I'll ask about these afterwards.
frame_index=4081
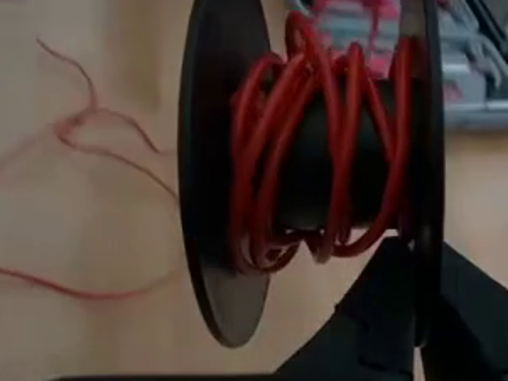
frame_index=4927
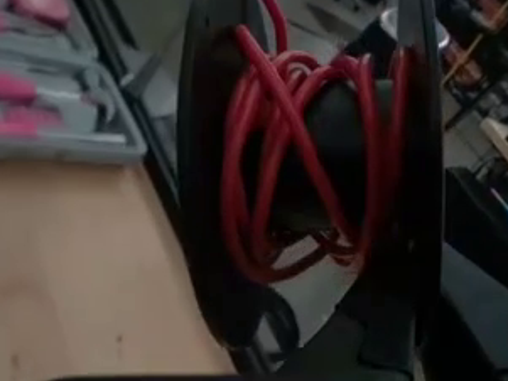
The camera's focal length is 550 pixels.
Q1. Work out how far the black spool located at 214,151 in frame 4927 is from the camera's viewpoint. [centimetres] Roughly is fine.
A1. about 11 centimeters

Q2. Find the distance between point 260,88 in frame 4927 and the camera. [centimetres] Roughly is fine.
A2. about 11 centimeters

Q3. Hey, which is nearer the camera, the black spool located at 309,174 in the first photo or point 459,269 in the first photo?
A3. point 459,269 in the first photo

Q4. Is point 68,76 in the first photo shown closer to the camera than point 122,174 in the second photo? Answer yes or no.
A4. yes

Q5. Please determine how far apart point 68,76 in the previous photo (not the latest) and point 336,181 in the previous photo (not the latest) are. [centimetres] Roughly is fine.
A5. about 37 centimeters

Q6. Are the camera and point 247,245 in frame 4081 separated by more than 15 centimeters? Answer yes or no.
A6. no

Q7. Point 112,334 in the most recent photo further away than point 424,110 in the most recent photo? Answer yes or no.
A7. yes

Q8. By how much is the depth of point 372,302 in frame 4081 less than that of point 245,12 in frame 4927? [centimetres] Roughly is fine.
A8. 5 centimeters

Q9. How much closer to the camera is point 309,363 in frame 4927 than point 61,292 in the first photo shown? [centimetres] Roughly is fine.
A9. 27 centimeters

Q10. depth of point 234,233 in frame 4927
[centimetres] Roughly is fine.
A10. about 11 centimeters

